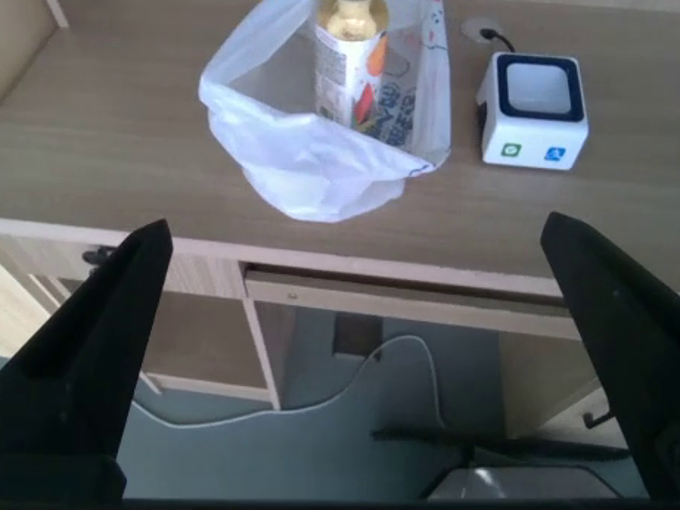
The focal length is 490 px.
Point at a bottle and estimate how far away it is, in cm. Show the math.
Location: (354, 9)
Edge pixels: (316, 53), (386, 56)
Size in pixels = sqrt((386 - 316)**2 + (56 - 53)**2) = 70 px
Actual size ~ 6.8 cm
Distance = focal length * actual size / size in pixels = 490 * 6.8 / 70 = 47.6 cm
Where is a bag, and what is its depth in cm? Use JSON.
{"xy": [328, 171], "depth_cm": 42.0}
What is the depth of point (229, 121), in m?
0.408
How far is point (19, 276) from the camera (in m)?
0.709
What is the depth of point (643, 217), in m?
0.491
